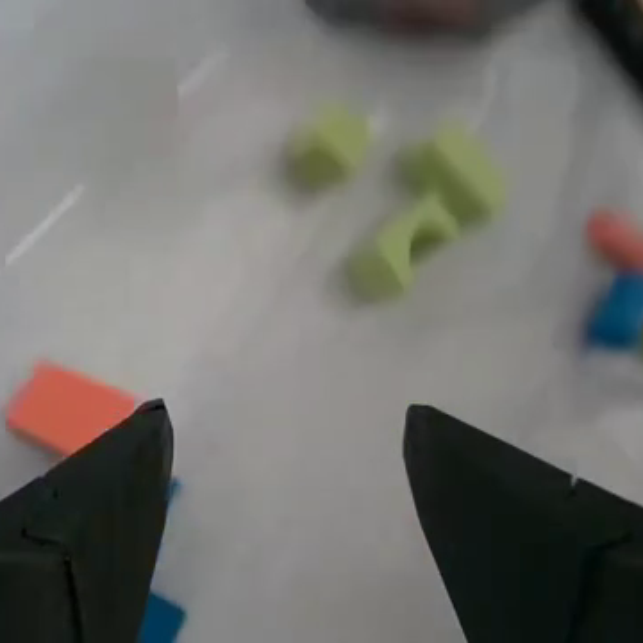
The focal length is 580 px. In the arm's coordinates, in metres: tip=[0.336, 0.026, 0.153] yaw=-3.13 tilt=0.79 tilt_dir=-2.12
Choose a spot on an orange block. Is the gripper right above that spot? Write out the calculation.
Orange block: pixel (65, 408)
Spot straight below the gripper: (91, 467)
Gap right in the picture ≈ -0.018 m
Gap up in the picture ≈ 0.019 m
Picture right, in the arm's axes = (cos(yaw), sin(yaw)) = (cos(-3.13), sin(-3.13)) = (-1.000, -0.012)
Picture up, in the arm's axes = (-sin(yaw), cos(yaw)) = (0.012, -1.000)
Move = gap right × picture right + gap up × picture up = -0.018 × (-1.000, -0.012) + 0.019 × (0.012, -1.000) = (0.018, -0.019) m
Target = tip + move = (0.336, 0.026) + (0.018, -0.019) = (0.354, 0.007) m
Distance to move = √(0.018² + (-0.019)²) = 0.026 m
Lined up (within 0.02 m)? 0.026 ≥ 0.02, so no
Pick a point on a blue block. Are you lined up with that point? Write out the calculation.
Blue block: pixel (617, 327)
Spot straight below the gripper: (91, 467)
Gap right in the picture ≈ 0.344 m
Gap up in the picture ≈ 0.100 m
Picture right, in the arm's axes = (cos(yaw), sin(yaw)) = (cos(-3.13), sin(-3.13)) = (-1.000, -0.012)
Picture up, in the arm's axes = (-sin(yaw), cos(yaw)) = (0.012, -1.000)
Move = gap right × picture right + gap up × picture up = 0.344 × (-1.000, -0.012) + 0.100 × (0.012, -1.000) = (-0.343, -0.104) m
Target = tip + move = (0.336, 0.026) + (-0.343, -0.104) = (-0.007, -0.078) m
Distance to move = √((-0.343)² + (-0.104)²) = 0.358 m
Lined up (within 0.02 m)? 0.358 ≥ 0.02, so no
